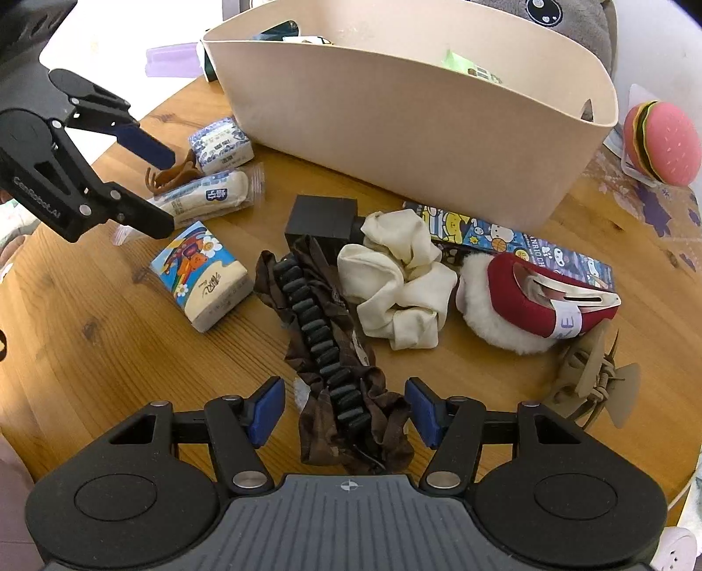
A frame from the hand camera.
The estimated depth of the point at column 295, row 428 from the camera is 17.4 cm.
The estimated depth of the point at column 221, row 405 from the camera is 8.6 cm.
The estimated depth of the point at column 115, row 87 from the camera is 68.7 cm.
The estimated depth of the point at column 359, row 104 from the camera is 16.0 cm.
The estimated depth of the point at column 463, row 290 from the camera is 17.4 cm.
The estimated depth of the point at column 471, row 114 from the camera is 13.0 cm.
